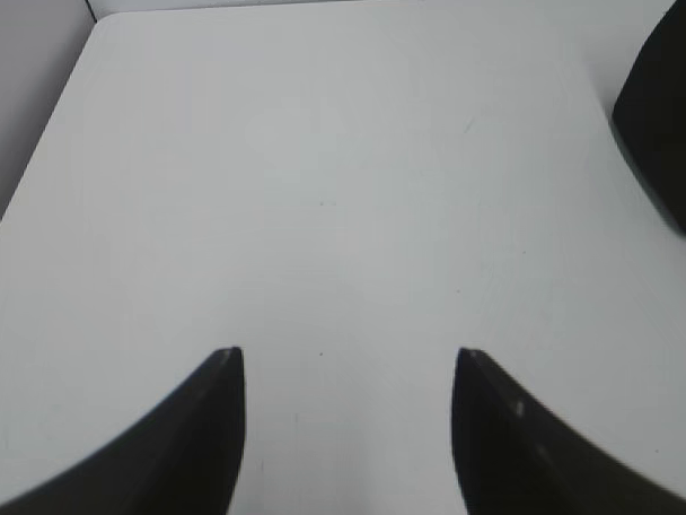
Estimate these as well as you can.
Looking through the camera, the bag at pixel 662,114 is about 436 mm away.
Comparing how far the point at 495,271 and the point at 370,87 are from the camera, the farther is the point at 370,87.
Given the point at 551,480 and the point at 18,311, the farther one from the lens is the point at 18,311.
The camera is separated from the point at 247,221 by 468 mm.
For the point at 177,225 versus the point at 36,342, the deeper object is the point at 177,225.
